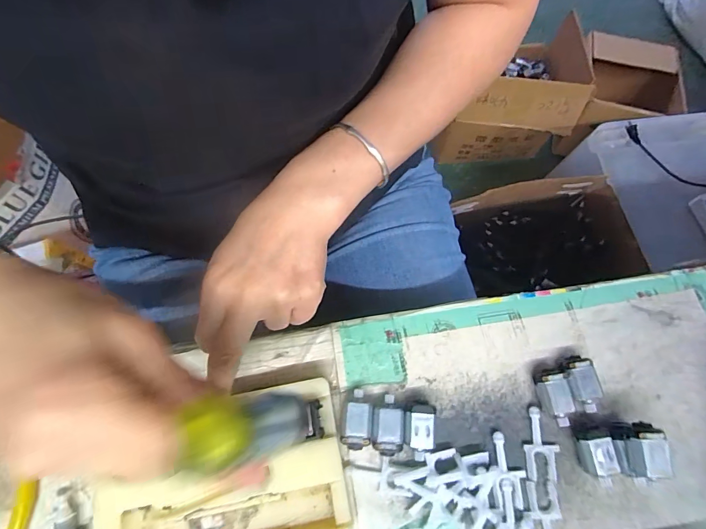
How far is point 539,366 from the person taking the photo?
24.8cm

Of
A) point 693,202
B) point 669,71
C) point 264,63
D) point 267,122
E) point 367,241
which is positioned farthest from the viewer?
point 669,71

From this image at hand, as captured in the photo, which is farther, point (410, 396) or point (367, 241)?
point (367, 241)

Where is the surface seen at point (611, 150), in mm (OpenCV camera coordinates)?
(538, -237, 763)

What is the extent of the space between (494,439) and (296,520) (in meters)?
0.128

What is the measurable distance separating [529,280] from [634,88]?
87.6 centimetres

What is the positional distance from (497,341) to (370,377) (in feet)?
0.298

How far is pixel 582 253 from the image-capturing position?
644 millimetres

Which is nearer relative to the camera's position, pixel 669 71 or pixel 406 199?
pixel 406 199

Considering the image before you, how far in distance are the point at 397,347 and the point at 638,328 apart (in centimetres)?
16.7

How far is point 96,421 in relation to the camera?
4.56 inches

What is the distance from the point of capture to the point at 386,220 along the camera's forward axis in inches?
13.51

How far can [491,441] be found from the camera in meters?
0.230

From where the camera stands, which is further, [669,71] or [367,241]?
[669,71]

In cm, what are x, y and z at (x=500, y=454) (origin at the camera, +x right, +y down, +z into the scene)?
(9.1, 11.7, 22.7)

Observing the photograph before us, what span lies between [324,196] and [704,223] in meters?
0.845

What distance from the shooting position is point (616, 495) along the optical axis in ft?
0.723

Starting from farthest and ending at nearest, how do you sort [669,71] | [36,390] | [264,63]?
[669,71] > [264,63] > [36,390]

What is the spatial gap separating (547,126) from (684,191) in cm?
32.3

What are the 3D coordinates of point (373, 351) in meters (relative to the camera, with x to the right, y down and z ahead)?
(0.014, 0.060, 0.250)

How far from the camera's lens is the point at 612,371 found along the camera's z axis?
0.247m

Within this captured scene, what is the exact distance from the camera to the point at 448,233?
363 mm

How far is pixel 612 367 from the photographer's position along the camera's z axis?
0.247 m
